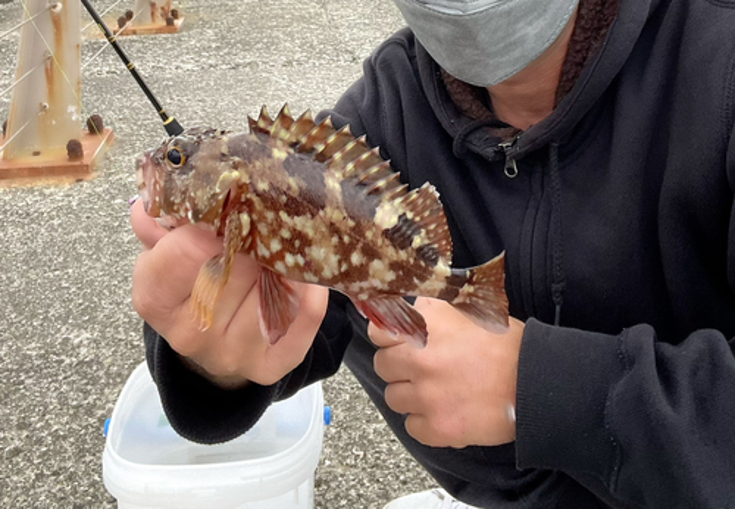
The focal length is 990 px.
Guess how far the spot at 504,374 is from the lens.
Roughly 23.5 inches

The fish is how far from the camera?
Roughly 22.2 inches

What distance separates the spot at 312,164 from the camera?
Roughly 22.2 inches

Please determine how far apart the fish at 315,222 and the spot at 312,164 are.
Roughly 1.3 inches

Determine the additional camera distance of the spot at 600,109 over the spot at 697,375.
Roughly 3.8 inches

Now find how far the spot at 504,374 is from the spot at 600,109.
Roughly 7.4 inches

